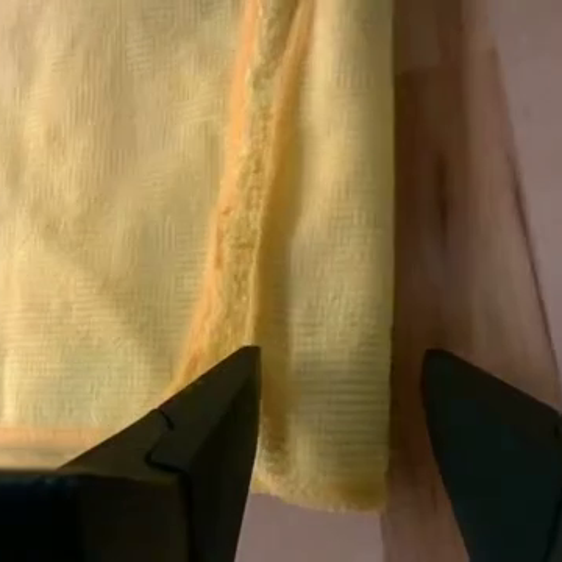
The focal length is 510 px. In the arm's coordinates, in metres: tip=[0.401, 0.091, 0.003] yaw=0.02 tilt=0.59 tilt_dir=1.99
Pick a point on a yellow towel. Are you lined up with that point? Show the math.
Yellow towel: at (99, 164)
Going straight down, the gripper lands at: (352, 374)
Error right in the picture ≈ -0.071 m
Error up in the picture ≈ 0.058 m
Picture right, in the arm's axes = (cos(yaw), sin(yaw)) = (cos(0.02), sin(0.02)) = (1.000, 0.020)
Picture up, in the arm's axes = (-sin(yaw), cos(yaw)) = (-0.020, 1.000)
Move = error right × picture right + error up × picture up = -0.071 × (1.000, 0.020) + 0.058 × (-0.020, 1.000) = (-0.072, 0.057) m
New position = tip + move = (0.401, 0.091) + (-0.072, 0.057) = (0.329, 0.148) m
Distance to move = √((-0.072)² + 0.057²) = 0.092 m
Lined up (within 0.02 m)? 0.092 ≥ 0.02, so no
